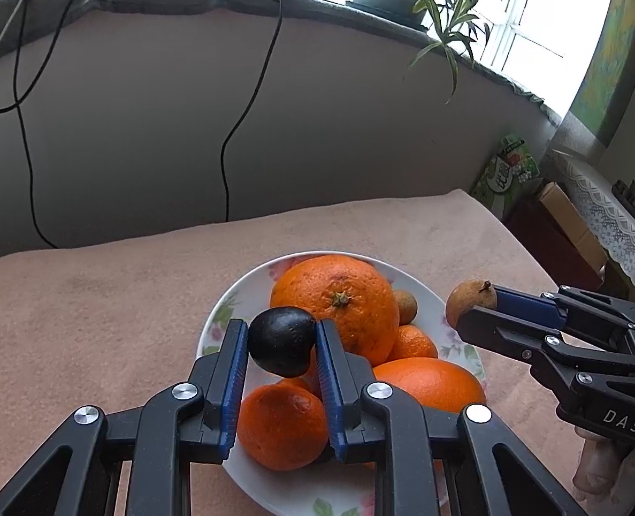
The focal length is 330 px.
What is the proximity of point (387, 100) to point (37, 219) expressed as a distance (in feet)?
1.647

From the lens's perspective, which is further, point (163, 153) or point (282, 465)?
point (163, 153)

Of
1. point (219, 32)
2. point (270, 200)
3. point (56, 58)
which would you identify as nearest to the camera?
point (56, 58)

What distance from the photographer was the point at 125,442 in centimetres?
6.0

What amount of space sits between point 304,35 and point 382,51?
0.127 metres

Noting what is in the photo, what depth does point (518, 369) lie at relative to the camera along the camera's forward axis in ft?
0.791

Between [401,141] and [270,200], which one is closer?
[270,200]

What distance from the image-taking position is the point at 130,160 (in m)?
0.304

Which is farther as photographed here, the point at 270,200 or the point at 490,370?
the point at 270,200

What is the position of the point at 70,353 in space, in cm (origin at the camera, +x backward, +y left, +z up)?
(-15.0, 14.5, -6.0)

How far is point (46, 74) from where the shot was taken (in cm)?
18.9

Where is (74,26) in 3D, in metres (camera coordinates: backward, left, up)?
(-0.176, 0.210, 0.207)

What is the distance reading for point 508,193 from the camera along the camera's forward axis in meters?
0.726

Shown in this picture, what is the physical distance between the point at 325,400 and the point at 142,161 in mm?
331

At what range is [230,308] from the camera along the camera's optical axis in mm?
179

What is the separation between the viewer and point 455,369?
14.5cm

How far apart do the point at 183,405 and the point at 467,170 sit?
2.653ft

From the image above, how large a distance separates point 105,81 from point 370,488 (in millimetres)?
379

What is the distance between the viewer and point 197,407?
0.074 metres

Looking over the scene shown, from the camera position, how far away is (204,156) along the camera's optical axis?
356 millimetres

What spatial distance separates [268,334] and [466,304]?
0.101 meters

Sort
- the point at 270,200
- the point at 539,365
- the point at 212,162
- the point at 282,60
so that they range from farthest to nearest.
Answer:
the point at 270,200
the point at 212,162
the point at 282,60
the point at 539,365

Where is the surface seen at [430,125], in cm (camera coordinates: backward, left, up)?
(-53.8, -21.1, 23.6)
